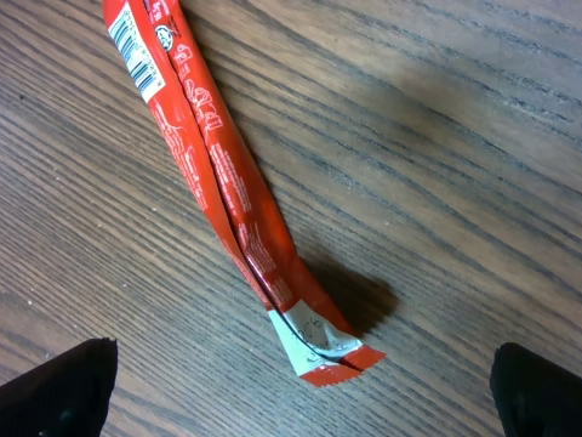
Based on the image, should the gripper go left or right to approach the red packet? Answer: left
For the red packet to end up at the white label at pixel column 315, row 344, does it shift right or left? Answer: right
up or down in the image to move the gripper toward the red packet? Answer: up
